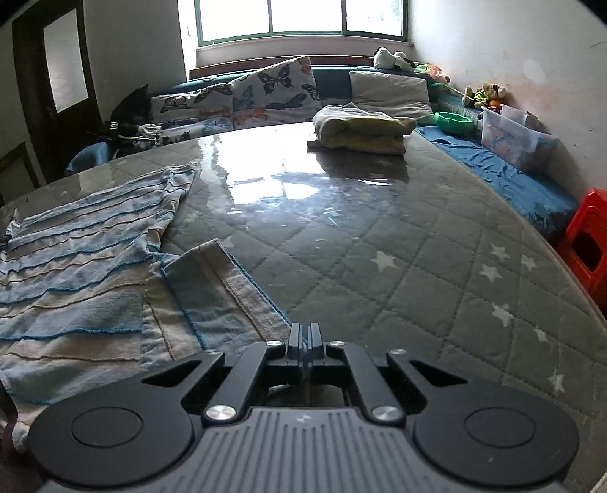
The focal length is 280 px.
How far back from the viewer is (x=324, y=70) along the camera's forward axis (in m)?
1.65

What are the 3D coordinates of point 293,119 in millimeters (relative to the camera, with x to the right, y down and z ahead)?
(-66, -915, 1661)

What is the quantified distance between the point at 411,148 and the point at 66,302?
1.728 feet

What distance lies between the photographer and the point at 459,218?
0.28 meters

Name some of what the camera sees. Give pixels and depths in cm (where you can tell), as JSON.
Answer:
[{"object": "red stool", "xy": [588, 243]}, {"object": "plastic box", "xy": [516, 137], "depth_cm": 107.9}, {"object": "grey star-quilted mattress", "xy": [398, 247], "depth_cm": 24.4}]

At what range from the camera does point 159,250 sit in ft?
0.81

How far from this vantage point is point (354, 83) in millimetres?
1683

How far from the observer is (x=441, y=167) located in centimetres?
38.0

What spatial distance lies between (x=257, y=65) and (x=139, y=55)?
97.3 centimetres

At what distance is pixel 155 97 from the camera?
1513mm

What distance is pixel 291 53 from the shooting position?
2.06m

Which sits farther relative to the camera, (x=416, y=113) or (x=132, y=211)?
(x=416, y=113)

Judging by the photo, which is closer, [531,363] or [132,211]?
[531,363]

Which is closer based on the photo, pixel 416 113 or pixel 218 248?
pixel 218 248

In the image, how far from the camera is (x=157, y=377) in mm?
70

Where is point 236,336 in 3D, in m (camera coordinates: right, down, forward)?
(-0.040, 0.045, 0.161)

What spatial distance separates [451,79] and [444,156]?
6.979 ft

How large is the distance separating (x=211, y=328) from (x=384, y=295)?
0.410 ft
